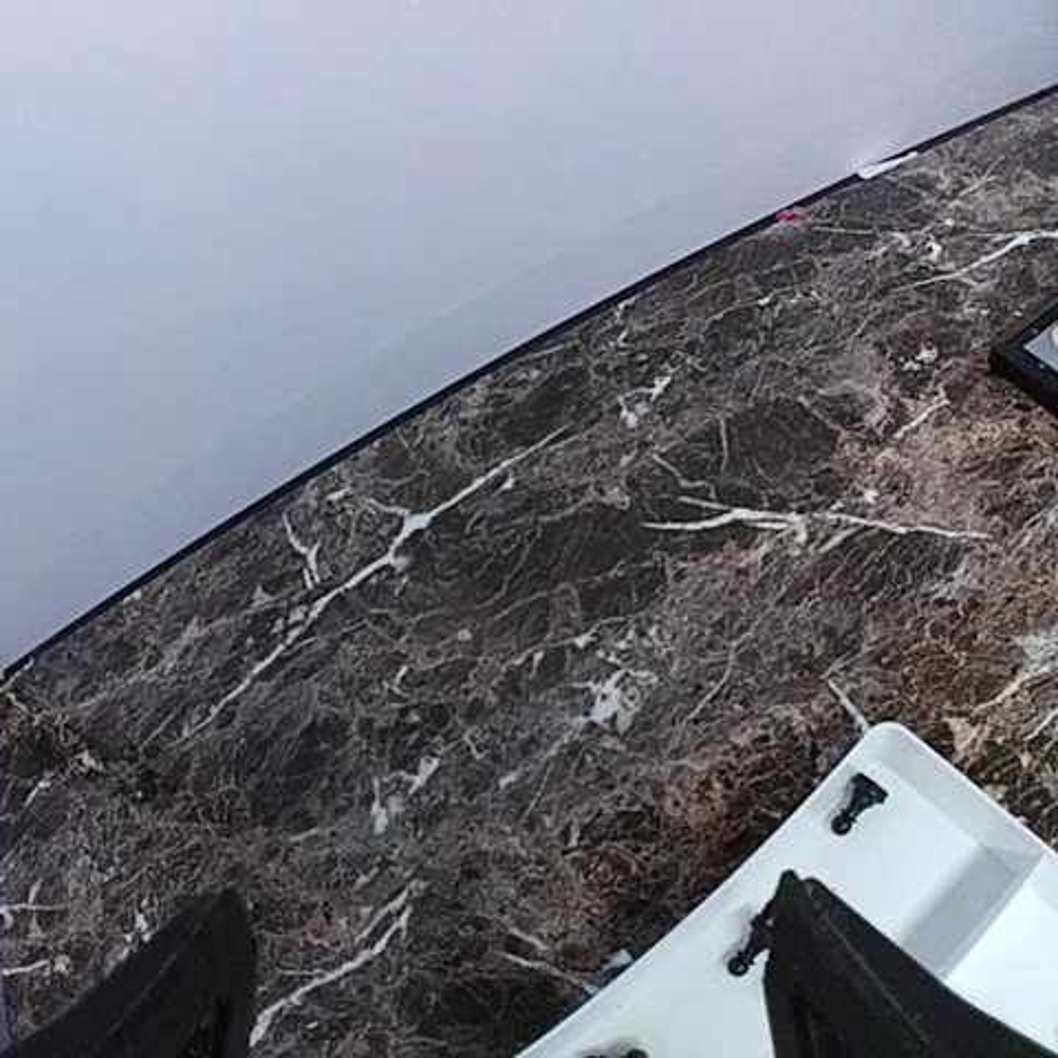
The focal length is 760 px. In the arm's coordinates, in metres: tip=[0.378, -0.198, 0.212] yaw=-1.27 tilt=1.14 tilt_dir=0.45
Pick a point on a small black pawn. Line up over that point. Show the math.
Small black pawn: pixel (867, 792)
Where the gripper would land: (677, 1004)
Offset right in the image ≈ 0.081 m
Offset up in the image ≈ 0.066 m
Image right, in the arm's axes = (cos(yaw), sin(yaw)) = (cos(-1.27), sin(-1.27)) = (0.296, -0.955)
Image up, in the arm's axes = (-sin(yaw), cos(yaw)) = (0.955, 0.296)
Move = offset right * image right + offset up * image up = 0.081 * (0.296, -0.955) + 0.066 * (0.955, 0.296) = (0.087, -0.058) m
Target = tip + move = (0.378, -0.198) + (0.087, -0.058) = (0.465, -0.256) m
Distance to move = sqrt(0.087^2 + (-0.058)^2) = 0.105 m
Lined up before moving (within 0.02 m)? 0.105 >= 0.02, so no
